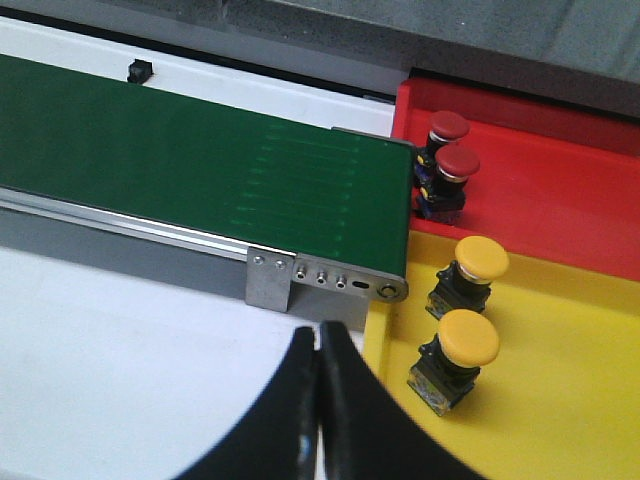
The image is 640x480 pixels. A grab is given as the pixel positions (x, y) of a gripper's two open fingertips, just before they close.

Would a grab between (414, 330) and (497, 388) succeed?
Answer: Yes

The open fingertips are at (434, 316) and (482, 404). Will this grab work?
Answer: Yes

